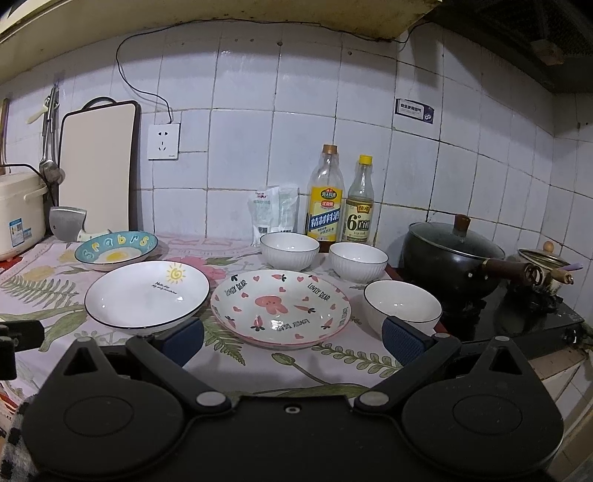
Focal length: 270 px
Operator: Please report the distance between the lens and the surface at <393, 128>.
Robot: 25 inches
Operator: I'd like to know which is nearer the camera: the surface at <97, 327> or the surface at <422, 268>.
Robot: the surface at <97, 327>
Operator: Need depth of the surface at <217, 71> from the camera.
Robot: 21 inches
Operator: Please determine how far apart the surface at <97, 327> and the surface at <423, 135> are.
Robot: 33 inches
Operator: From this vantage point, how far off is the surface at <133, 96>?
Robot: 21 inches
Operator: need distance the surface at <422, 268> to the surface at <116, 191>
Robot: 29 inches
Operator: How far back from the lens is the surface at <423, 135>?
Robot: 25 inches
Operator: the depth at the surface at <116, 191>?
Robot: 23 inches
